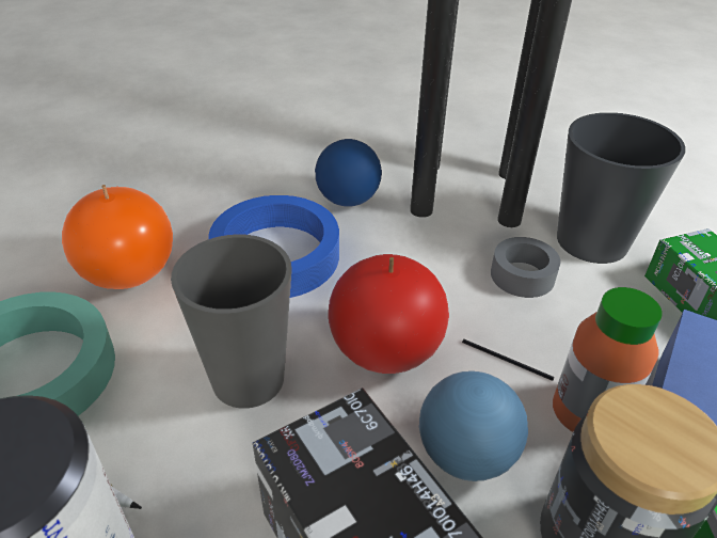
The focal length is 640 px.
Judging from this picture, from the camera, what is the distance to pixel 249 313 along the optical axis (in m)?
0.33

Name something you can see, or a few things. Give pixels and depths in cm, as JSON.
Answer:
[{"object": "bottle", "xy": [608, 352], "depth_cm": 33.8}]

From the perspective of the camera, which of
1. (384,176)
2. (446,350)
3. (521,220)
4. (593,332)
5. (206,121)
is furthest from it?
(206,121)

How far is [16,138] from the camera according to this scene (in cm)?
63.2

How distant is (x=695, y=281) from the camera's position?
0.44m

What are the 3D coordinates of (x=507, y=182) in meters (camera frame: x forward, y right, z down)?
(0.510, 0.119, -0.069)

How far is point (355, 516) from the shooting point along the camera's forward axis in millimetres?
267

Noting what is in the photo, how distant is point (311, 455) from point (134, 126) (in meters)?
0.48

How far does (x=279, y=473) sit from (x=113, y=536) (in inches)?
2.79

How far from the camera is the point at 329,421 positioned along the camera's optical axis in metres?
0.30

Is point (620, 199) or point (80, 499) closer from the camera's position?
point (80, 499)

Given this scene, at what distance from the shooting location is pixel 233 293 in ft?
1.28

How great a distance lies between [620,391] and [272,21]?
0.75 meters

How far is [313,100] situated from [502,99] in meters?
0.21

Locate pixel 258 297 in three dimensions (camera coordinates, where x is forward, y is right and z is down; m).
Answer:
(0.392, -0.062, 0.017)

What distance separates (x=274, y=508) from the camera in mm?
304

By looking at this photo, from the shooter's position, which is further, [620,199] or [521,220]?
[521,220]

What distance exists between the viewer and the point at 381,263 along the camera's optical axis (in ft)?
1.27
